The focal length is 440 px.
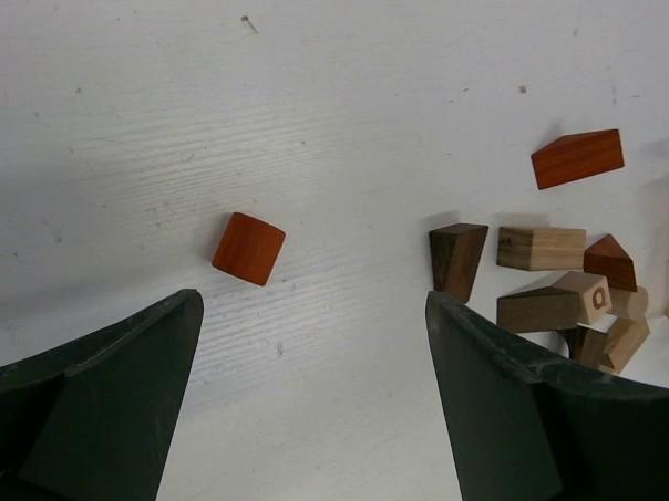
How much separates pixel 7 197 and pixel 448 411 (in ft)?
0.65

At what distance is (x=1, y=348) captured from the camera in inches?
7.46

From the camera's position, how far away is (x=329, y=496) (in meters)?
0.28

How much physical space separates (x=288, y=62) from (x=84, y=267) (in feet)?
0.48

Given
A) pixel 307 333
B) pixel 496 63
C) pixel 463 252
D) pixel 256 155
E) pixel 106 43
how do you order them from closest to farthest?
pixel 106 43
pixel 256 155
pixel 307 333
pixel 463 252
pixel 496 63

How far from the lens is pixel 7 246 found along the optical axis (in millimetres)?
186

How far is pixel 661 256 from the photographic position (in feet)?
1.42

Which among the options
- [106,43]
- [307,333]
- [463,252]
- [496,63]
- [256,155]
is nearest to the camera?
[106,43]

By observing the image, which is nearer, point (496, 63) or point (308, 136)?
point (308, 136)

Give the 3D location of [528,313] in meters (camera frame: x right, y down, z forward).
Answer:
(0.149, 0.048, 0.333)

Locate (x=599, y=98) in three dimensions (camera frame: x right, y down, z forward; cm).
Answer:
(22.0, -12.6, 36.2)

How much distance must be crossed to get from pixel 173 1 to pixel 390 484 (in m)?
0.32

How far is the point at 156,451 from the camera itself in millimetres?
113

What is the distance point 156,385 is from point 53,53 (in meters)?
0.16

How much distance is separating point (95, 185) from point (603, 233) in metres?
0.40

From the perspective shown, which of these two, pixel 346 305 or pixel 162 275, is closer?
pixel 162 275

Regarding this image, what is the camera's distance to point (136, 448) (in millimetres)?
101

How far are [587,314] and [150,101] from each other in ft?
1.11

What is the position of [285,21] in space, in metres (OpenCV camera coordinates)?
(-0.026, -0.123, 0.232)

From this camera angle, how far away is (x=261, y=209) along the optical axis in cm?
23.8

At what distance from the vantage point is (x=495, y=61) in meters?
0.30

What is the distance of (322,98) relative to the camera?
0.25 m

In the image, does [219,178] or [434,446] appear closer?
[219,178]
